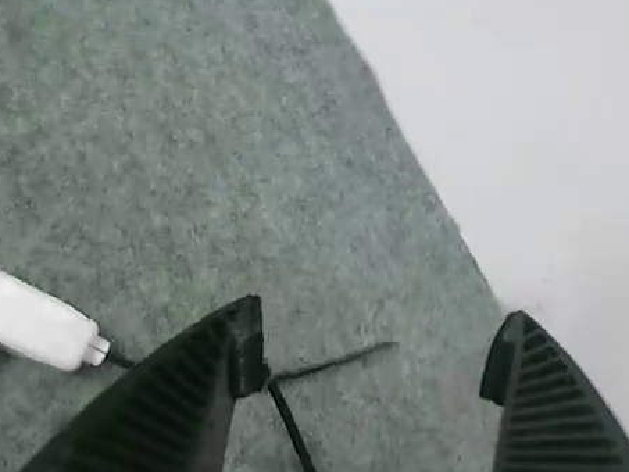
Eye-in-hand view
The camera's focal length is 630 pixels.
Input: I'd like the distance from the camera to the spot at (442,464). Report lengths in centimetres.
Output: 32 cm
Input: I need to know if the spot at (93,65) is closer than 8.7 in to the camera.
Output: no
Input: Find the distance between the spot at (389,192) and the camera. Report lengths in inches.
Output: 15 in
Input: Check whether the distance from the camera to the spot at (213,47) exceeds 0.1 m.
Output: yes
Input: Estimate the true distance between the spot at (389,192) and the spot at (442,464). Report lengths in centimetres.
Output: 15 cm
